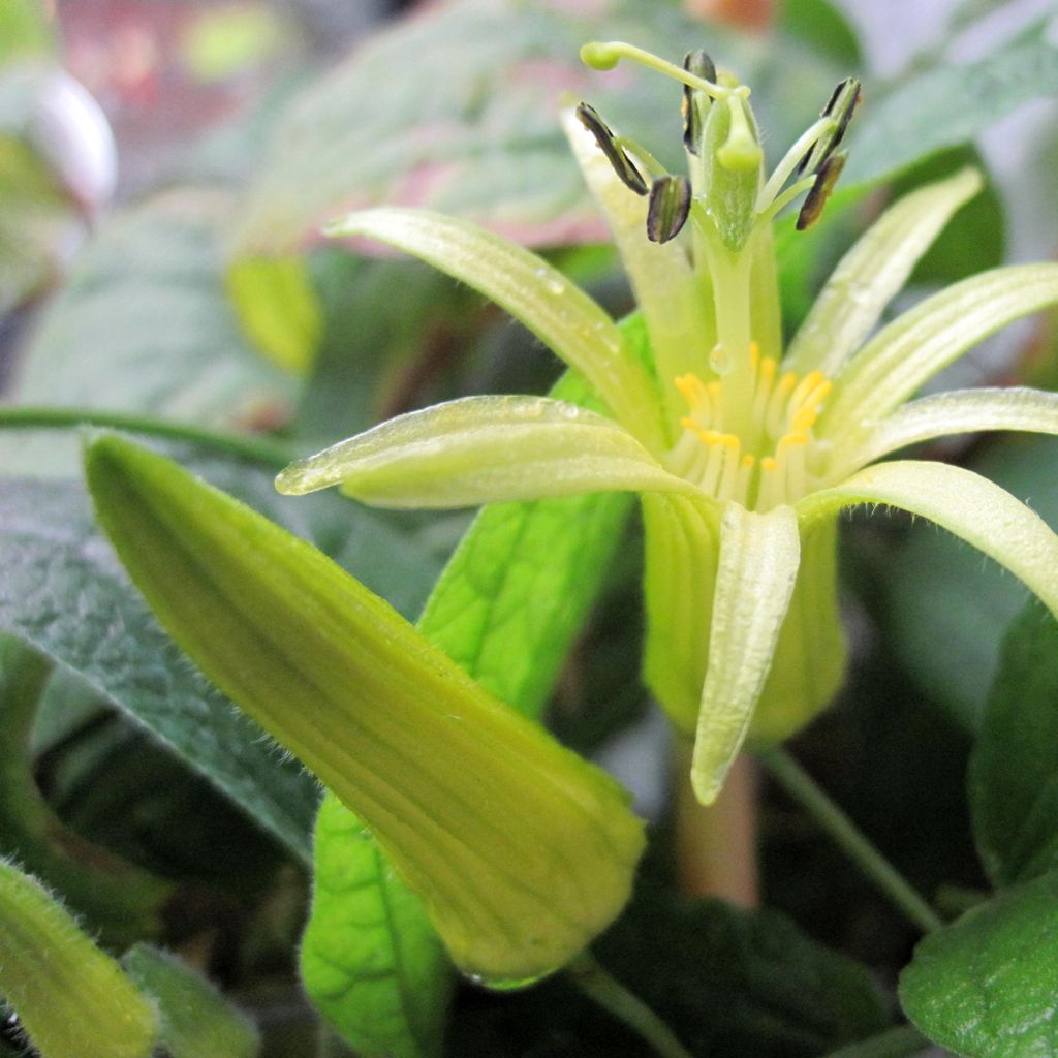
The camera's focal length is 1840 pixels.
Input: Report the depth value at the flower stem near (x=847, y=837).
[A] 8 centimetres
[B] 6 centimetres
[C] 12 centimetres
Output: [C] 12 centimetres
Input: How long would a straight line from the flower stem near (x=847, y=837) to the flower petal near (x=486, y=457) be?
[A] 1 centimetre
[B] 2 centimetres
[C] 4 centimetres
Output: [C] 4 centimetres
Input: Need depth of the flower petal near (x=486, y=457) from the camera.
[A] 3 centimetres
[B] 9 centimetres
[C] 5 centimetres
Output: [B] 9 centimetres
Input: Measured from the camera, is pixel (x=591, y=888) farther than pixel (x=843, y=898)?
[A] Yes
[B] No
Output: [B] No
